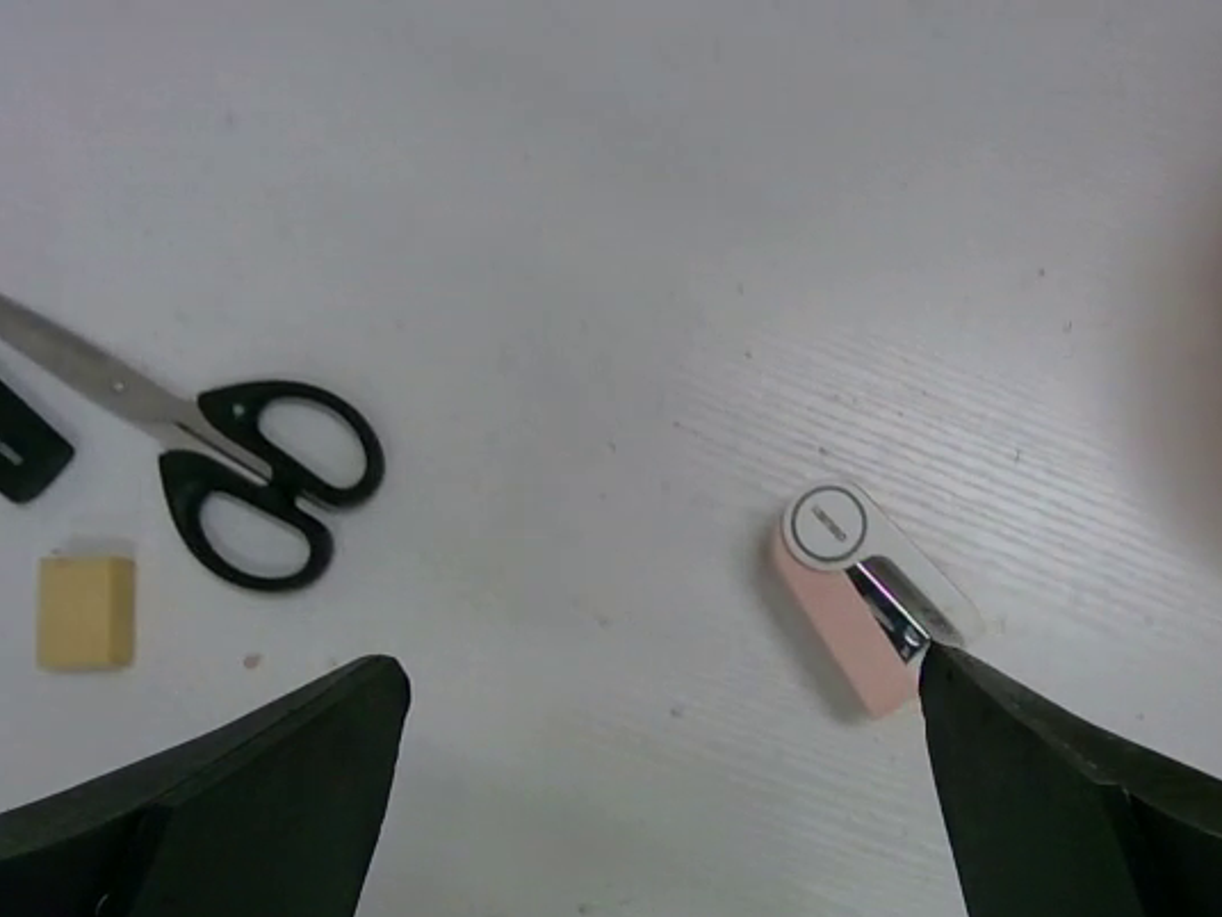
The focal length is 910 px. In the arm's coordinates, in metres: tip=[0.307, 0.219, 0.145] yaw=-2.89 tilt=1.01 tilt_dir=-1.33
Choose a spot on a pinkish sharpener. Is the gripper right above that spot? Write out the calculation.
Pinkish sharpener: pixel (860, 598)
Spot straight below the gripper: (675, 675)
Offset right in the picture ≈ 0.052 m
Offset up in the picture ≈ 0.020 m
Picture right, in the arm's axes = (cos(yaw), sin(yaw)) = (cos(-2.89), sin(-2.89)) = (-0.969, -0.249)
Picture up, in the arm's axes = (-sin(yaw), cos(yaw)) = (0.249, -0.969)
Move = offset right * picture right + offset up * picture up = 0.052 * (-0.969, -0.249) + 0.020 * (0.249, -0.969) = (-0.045, -0.032) m
Goal = tip + move = (0.307, 0.219) + (-0.045, -0.032) = (0.262, 0.187) m
Length of the move = sqrt((-0.045)^2 + (-0.032)^2) = 0.055 m
Lined up (within 0.02 m)? 0.055 >= 0.02, so no
